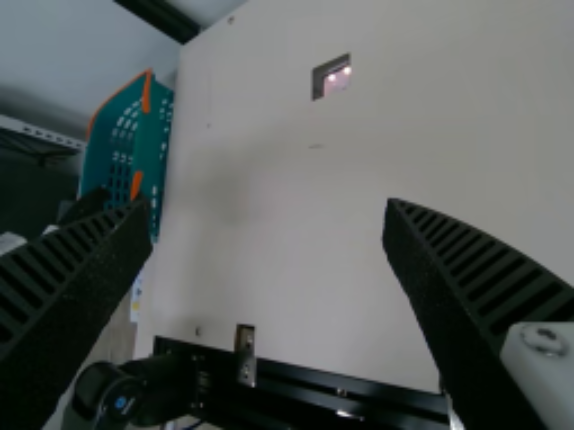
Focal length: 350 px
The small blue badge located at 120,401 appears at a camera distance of 45.4 centimetres.
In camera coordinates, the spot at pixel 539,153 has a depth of 31.3 centimetres.
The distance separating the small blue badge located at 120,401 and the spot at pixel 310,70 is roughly 52.1 centimetres.
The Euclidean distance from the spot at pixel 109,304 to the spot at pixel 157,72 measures 95.6 centimetres.
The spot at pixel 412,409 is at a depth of 35.5 centimetres.
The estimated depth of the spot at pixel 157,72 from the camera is 91.4 centimetres.
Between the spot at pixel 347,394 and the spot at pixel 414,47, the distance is 41.1 centimetres.
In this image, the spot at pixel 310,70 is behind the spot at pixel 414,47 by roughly 10.0 centimetres.
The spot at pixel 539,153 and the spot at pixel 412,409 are 27.6 centimetres apart.
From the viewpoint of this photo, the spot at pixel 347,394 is 40.2 centimetres away.
